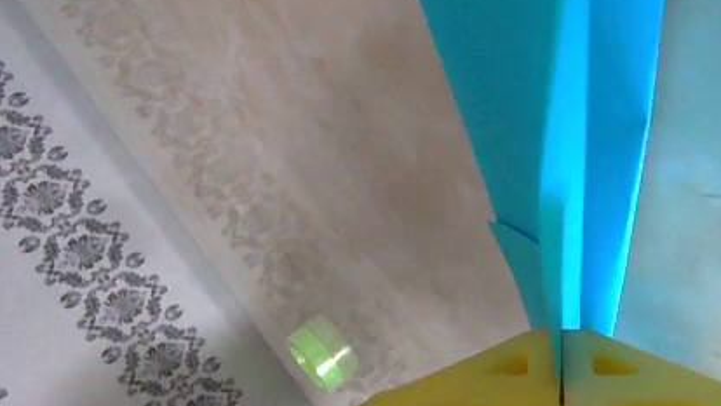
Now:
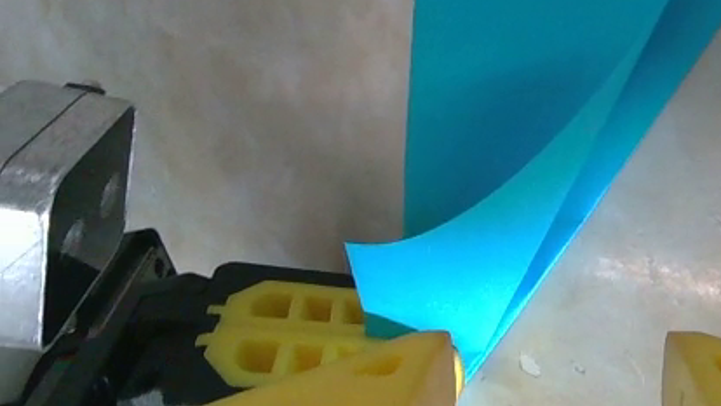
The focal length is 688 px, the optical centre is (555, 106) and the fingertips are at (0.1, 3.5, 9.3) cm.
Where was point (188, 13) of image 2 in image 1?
[318, 17]
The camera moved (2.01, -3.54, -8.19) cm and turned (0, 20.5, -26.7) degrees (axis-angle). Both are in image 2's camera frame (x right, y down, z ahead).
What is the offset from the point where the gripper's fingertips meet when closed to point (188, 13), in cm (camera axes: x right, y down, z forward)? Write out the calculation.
Same point in image 1: (318, 17)
Lens distortion: small
Without the rotation = (318, 17) rotated by (0, -20.5, 26.7) degrees = (86, -182)
Parallax in y = -182 − 13 = -195 px
Pixels from centre = -182 − 106 = -288 px
Depth = (focal length × move down − pixels from centre × move ahead) ÷ parallax = (688 × (-3.54) − (-288) × (-8.19)) ÷ (-195) = (-2435.52 − 2358.72) ÷ (-195) = -4794.24 ÷ (-195) = 24.6 cm
Right of the camera ≈ -13.3 cm
Down from the camera ≈ -3.4 cm
From the fingertips = (right, down, depth) − fingertips = (-13.3, -3.4, 24.6) − (0.1, 3.5, 9.3) = (-13.4, -6.9, 15.3) cm
Between the fingers? no
